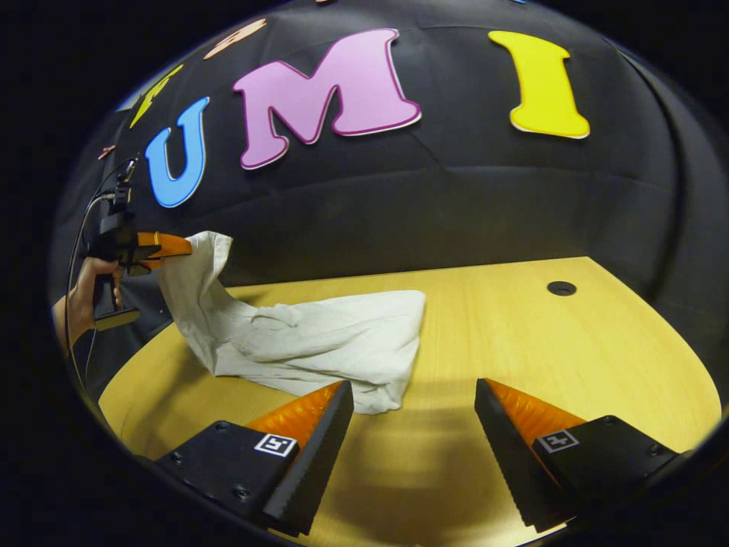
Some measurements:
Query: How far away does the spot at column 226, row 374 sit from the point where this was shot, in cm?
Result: About 32 cm from the camera.
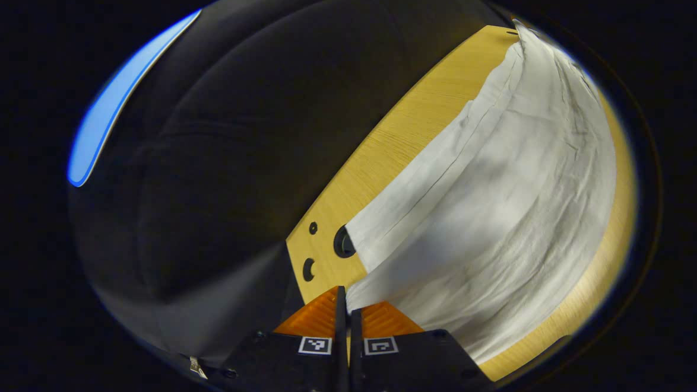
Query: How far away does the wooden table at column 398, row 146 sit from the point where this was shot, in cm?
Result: About 26 cm from the camera.
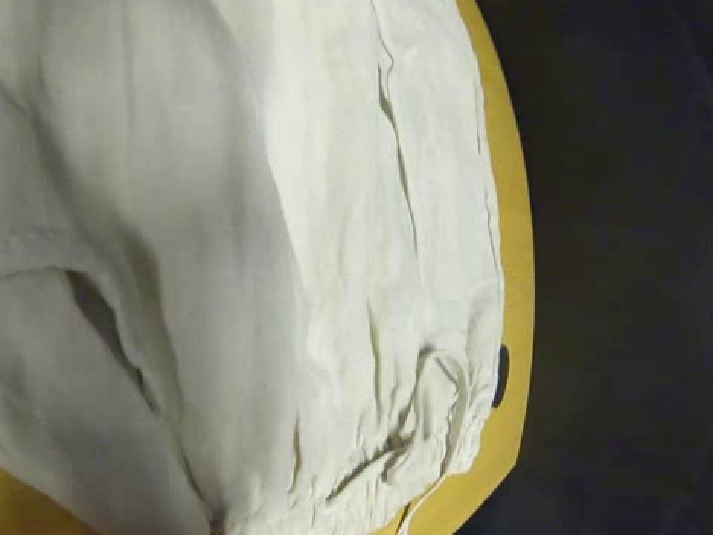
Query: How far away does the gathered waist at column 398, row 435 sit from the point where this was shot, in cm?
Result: About 22 cm from the camera.
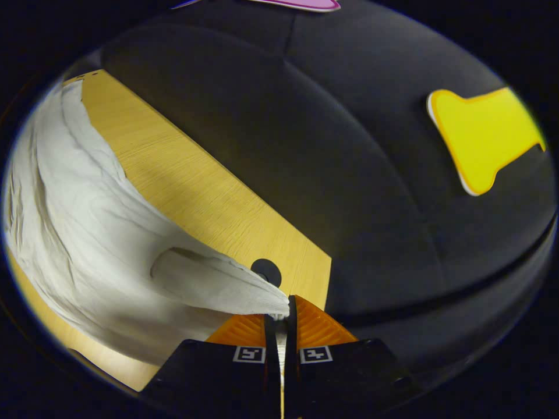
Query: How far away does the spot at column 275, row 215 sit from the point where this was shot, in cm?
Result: About 38 cm from the camera.
